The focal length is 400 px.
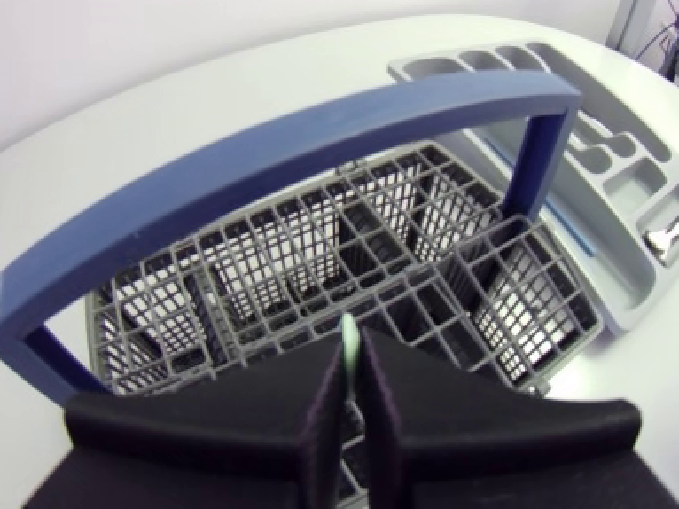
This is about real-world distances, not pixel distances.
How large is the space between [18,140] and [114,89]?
0.587ft

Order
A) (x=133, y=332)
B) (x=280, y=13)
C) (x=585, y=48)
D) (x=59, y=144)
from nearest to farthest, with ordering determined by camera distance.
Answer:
(x=133, y=332) → (x=59, y=144) → (x=280, y=13) → (x=585, y=48)

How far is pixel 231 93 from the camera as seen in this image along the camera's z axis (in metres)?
0.472

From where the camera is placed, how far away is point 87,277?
3.05 inches

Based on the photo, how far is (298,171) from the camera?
0.086 metres

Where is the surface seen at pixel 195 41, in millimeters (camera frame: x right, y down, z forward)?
(-215, -310, 506)

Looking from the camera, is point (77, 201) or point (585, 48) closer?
point (77, 201)

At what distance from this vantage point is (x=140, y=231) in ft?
0.250

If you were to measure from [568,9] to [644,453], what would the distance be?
41.28 inches

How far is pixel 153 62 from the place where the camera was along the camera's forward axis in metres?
0.496

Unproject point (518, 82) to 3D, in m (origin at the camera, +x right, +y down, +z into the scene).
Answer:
(0.055, -0.053, 0.107)

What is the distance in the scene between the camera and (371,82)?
1.581ft

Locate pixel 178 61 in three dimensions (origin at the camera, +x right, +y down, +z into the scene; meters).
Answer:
(-0.244, -0.284, 0.516)

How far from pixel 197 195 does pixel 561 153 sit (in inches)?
5.77

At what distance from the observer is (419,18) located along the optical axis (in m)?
0.616

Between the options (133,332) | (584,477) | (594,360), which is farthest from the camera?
(594,360)

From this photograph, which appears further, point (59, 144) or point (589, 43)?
point (589, 43)

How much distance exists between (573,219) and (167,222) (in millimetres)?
376

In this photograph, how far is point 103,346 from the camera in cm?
16.2

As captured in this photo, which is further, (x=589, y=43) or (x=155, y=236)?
(x=589, y=43)

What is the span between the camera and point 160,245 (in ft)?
0.263

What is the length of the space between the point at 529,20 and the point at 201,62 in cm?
76.0

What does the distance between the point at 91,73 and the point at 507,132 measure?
0.556 meters
